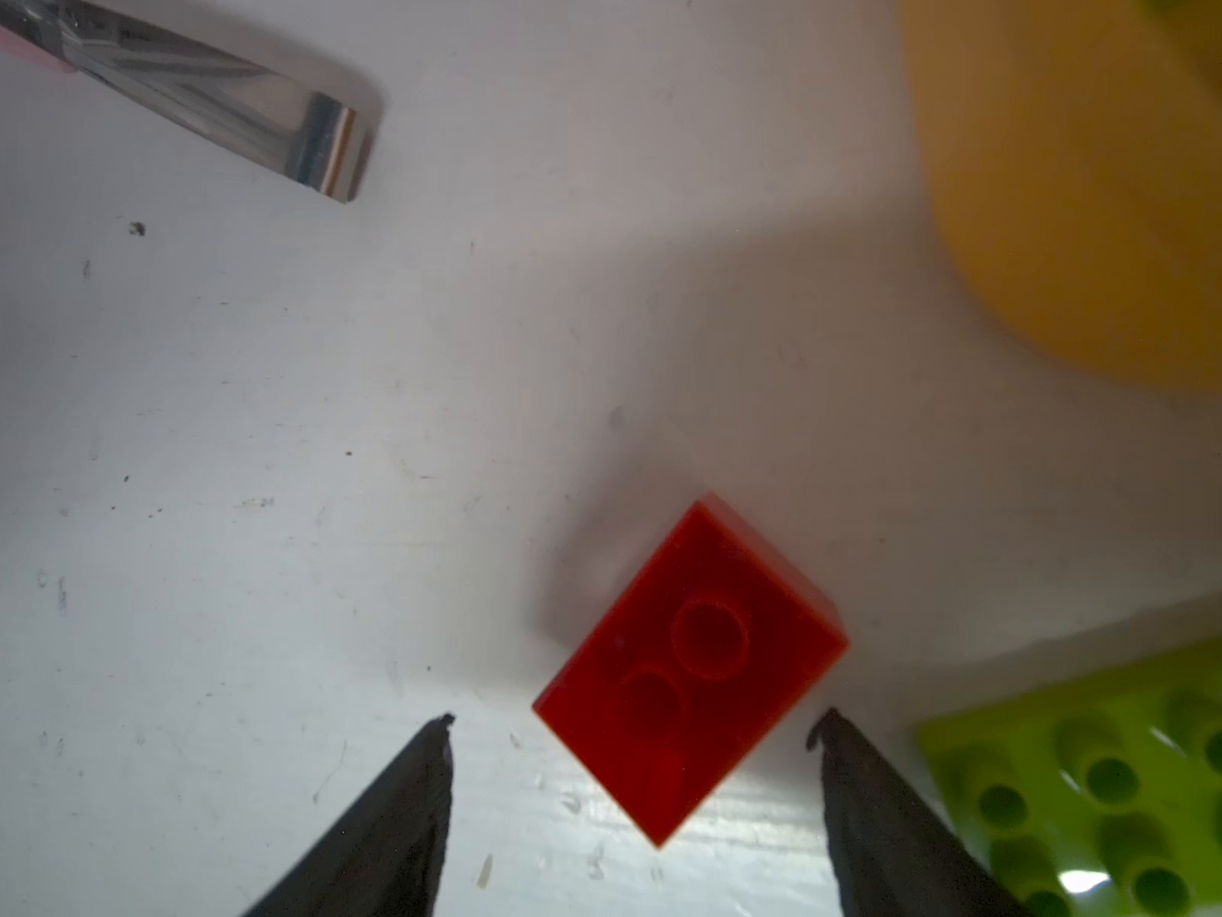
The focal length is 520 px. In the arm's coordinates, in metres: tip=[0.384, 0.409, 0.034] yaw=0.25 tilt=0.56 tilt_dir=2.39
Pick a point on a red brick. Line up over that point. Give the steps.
Red brick: at (690, 666)
Where the gripper would land: (634, 744)
Offset right in the image ~ 0.011 m
Offset up in the image ~ 0.015 m
Image right, in the arm's axes = (cos(yaw), sin(yaw)) = (cos(0.25), sin(0.25)) = (0.969, 0.247)
Image up, in the arm's axes = (-sin(yaw), cos(yaw)) = (-0.247, 0.969)
Move = offset right * image right + offset up * image up = 0.011 * (0.969, 0.247) + 0.015 * (-0.247, 0.969) = (0.007, 0.017) m
Target = tip + move = (0.384, 0.409) + (0.007, 0.017) = (0.391, 0.426) m
Distance to move = sqrt(0.007**2 + 0.017**2) = 0.018 m
Lined up before the move (within 0.02 m)? 0.018 < 0.02, so yes
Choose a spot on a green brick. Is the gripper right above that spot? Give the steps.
Green brick: at (1177, 763)
Where the gripper would land: (634, 744)
Offset right in the image ~ 0.085 m
Offset up in the image ~ 0.004 m
Image right, in the arm's axes = (cos(yaw), sin(yaw)) = (cos(0.25), sin(0.25)) = (0.969, 0.247)
Image up, in the arm's axes = (-sin(yaw), cos(yaw)) = (-0.247, 0.969)
Move = offset right * image right + offset up * image up = 0.085 * (0.969, 0.247) + 0.004 * (-0.247, 0.969) = (0.081, 0.025) m
Target = tip + move = (0.384, 0.409) + (0.081, 0.025) = (0.465, 0.434) m
Distance to move = sqrt(0.081**2 + 0.025**2) = 0.085 m
Lined up (within 0.02 m)? 0.085 >= 0.02, so no
